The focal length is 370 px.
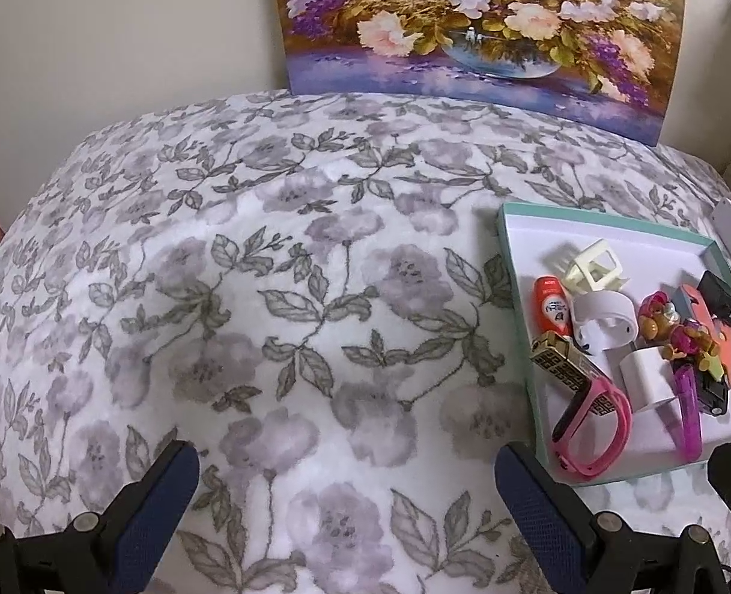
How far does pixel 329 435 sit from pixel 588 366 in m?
0.177

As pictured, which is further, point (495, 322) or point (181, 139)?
point (181, 139)

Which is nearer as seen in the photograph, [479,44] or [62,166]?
[479,44]

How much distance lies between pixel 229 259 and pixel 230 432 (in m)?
0.159

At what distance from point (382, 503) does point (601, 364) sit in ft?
0.633

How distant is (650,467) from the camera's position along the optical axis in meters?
0.192

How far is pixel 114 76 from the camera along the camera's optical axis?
510 mm

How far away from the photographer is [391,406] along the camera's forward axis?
23.8 cm

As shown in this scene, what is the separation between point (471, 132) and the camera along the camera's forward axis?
16.44 inches

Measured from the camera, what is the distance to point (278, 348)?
0.876 feet

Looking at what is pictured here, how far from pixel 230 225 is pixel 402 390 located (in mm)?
232

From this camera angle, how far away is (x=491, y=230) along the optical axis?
12.67 inches

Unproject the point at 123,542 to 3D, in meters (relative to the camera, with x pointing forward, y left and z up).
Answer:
(0.053, 0.052, -0.051)

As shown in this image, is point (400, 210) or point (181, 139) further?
point (181, 139)

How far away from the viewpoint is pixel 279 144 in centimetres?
42.6

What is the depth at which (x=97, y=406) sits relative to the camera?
0.796ft

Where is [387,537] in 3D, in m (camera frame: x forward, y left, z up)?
(0.188, -0.015, -0.144)
